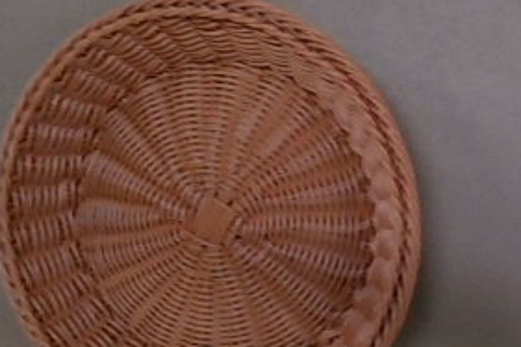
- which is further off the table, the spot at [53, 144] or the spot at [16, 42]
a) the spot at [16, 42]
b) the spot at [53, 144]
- b
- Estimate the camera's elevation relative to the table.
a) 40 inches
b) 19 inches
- b
